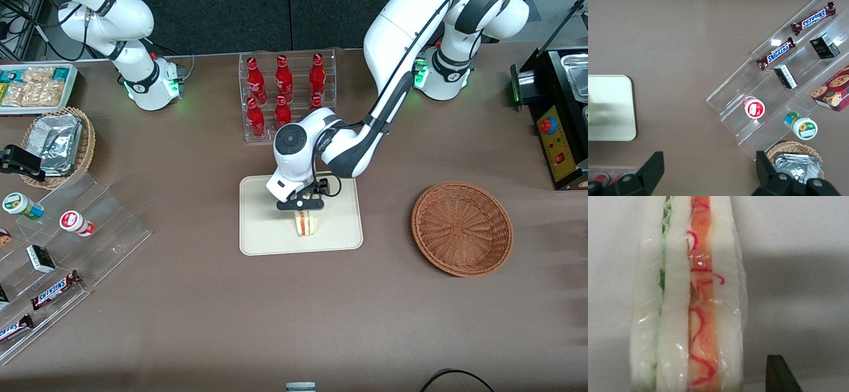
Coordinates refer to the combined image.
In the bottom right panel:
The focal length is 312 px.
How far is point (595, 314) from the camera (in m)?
0.226
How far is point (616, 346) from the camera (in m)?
0.229
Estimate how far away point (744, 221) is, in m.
0.206
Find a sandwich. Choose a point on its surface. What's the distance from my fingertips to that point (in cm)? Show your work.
Where the fingertips would meet: pixel (677, 359), depth: about 16.3 cm
Sandwich: pixel (686, 304), depth: about 13.2 cm
Forward = object depth - fingertip depth = 13.2 - 16.3 = -3.1 cm
Right of the fingertips: about 0.6 cm
Down from the fingertips: about -3.4 cm
Total distance = sqrt(forward^2 + right^2 + down^2) = sqrt((-3.1)^2 + 0.6^2 + (-3.4)^2) = 4.6 cm
